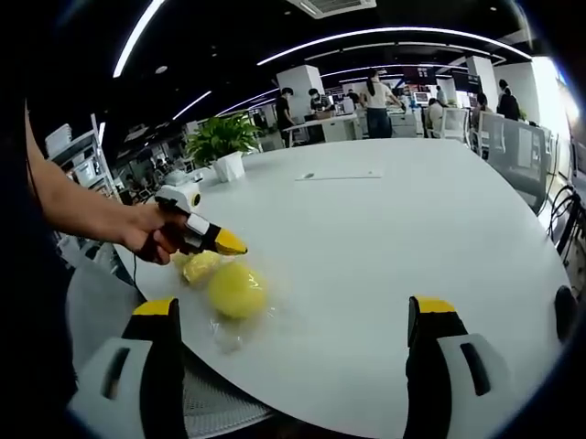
Q1. Depth estimate for point (267,63), please.
A1. Roughly 3750 millimetres.

Q2. How far away from the viewer does the potted plant at (222,142) sit?
A2. It's 791 millimetres away.

Q3. For this image, determine the depth of point (258,160).
A3. Looks like 1219 millimetres.

Q4. Please compare point (174,208) and point (383,199) and say which is nearer to the camera.
A4. Point (174,208) is closest.

Q5. Can you tell how much farther the camera is from point (194,282) than from point (388,357)?
A5. Roughly 178 millimetres.

Q6. Taking depth into account, what's the distance between the potted plant at (222,142) and point (383,199)?
A6. I get 717 millimetres.

Q7. Tell me the distance from the camera to point (209,162).
A7. Close to 859 millimetres.

